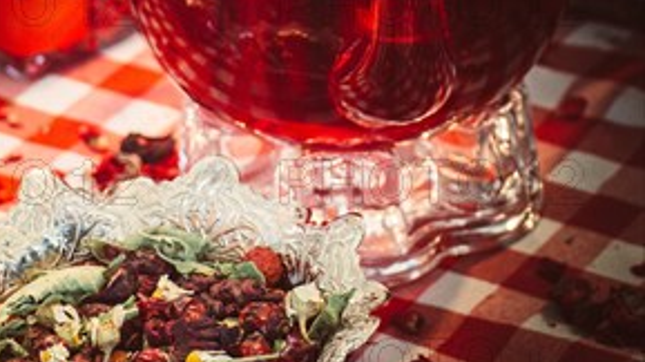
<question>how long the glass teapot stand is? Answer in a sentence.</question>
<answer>I'd say 5.1 inches.</answer>
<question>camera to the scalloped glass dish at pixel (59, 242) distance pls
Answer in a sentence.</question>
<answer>It's roughly 38.8 inches from the lens.</answer>
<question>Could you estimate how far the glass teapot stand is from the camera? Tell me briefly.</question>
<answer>Roughly 41.9 inches from the viewpoint.</answer>
